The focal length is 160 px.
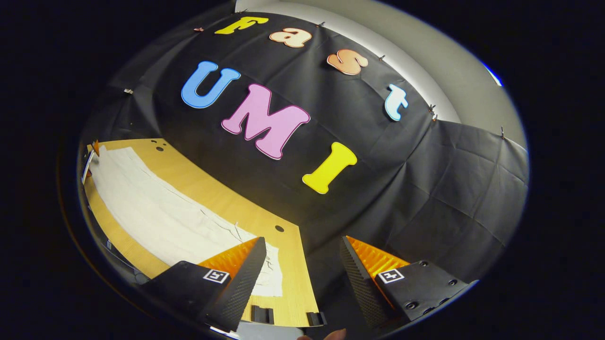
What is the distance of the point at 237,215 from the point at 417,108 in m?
1.359

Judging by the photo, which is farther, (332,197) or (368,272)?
(332,197)

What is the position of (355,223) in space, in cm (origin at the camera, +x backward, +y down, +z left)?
(-94.2, 38.0, -35.2)

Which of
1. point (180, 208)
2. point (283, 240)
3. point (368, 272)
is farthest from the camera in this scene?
point (283, 240)

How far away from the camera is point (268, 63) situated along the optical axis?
594 mm

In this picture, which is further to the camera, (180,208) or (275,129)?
(275,129)

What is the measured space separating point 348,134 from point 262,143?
464 mm

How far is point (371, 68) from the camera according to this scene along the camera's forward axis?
2.095 feet

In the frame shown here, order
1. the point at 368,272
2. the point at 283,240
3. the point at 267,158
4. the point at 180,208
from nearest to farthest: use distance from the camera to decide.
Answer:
the point at 368,272 → the point at 180,208 → the point at 283,240 → the point at 267,158

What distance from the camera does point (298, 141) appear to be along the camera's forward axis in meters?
0.782

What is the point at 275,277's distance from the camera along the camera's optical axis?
1.234 feet

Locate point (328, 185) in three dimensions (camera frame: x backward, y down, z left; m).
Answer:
(-0.886, 0.079, -0.146)

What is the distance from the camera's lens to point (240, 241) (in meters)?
0.489

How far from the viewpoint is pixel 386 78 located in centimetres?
66.8

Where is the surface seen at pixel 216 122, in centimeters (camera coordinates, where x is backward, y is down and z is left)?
(-70.6, -32.9, 49.1)

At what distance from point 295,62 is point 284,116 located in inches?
14.43

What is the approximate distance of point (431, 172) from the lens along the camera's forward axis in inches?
28.55

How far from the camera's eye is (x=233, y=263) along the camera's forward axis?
0.272 ft

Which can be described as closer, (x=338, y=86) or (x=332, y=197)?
(x=338, y=86)

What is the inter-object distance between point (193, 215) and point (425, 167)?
1.280 m

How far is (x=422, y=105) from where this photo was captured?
0.746 meters

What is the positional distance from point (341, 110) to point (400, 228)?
84.5cm

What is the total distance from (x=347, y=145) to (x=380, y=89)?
1.535 ft
